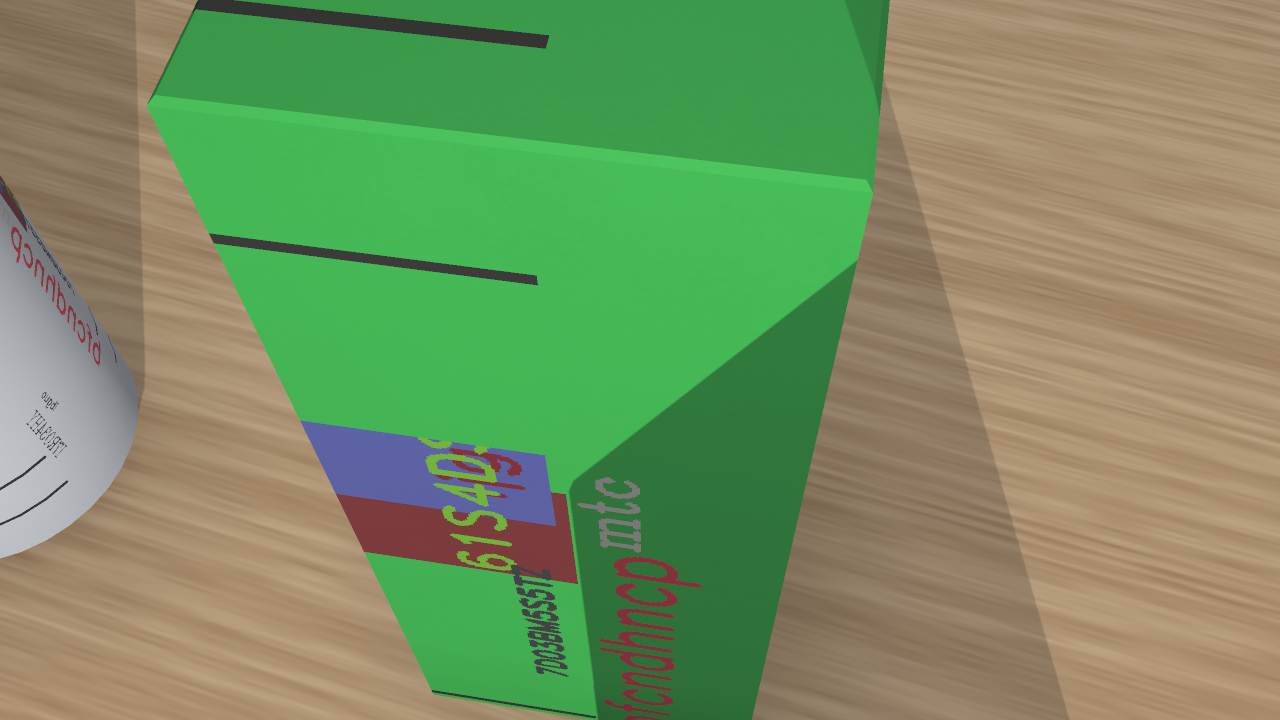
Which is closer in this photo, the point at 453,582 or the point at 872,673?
the point at 453,582

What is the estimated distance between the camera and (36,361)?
0.890 ft

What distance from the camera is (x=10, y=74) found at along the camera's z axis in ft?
1.285

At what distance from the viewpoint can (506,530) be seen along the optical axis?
202mm

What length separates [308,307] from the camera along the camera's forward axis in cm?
15.3

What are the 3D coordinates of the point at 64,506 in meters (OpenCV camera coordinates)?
(-0.135, 0.034, 0.301)

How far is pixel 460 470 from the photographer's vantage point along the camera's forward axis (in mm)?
185

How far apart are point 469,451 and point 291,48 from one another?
0.068m

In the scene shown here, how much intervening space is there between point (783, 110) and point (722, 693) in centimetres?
15.9

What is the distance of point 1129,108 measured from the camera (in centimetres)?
38.0

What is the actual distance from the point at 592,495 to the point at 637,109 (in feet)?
0.249

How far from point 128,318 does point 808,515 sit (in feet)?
0.616

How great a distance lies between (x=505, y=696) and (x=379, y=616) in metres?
0.039

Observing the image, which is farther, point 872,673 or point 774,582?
point 872,673

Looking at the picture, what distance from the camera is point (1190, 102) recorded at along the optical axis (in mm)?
381

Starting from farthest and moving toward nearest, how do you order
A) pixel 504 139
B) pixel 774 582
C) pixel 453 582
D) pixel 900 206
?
pixel 900 206, pixel 453 582, pixel 774 582, pixel 504 139

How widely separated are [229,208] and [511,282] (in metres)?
0.031

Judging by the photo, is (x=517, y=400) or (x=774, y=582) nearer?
(x=517, y=400)

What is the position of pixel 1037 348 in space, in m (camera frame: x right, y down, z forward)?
(0.104, -0.003, 0.337)

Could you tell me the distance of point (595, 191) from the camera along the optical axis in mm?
126

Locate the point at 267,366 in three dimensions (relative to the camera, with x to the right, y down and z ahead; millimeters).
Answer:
(-98, 2, 336)

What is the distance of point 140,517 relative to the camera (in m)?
0.314

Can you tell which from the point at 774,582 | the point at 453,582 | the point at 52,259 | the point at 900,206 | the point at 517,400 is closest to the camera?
the point at 517,400
